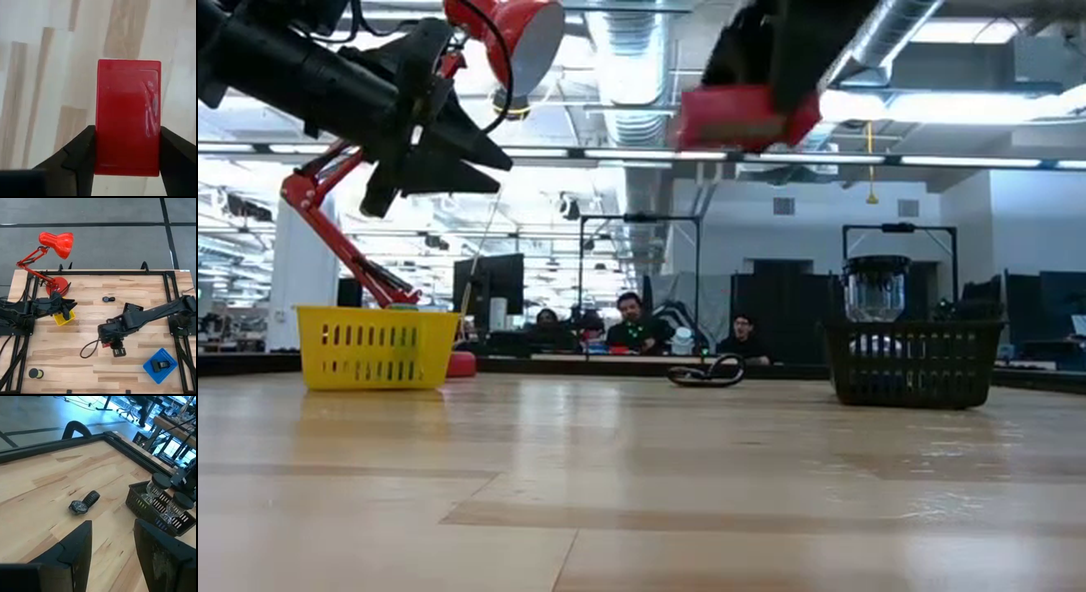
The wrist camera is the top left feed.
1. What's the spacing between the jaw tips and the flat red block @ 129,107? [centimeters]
About 2.2 centimeters.
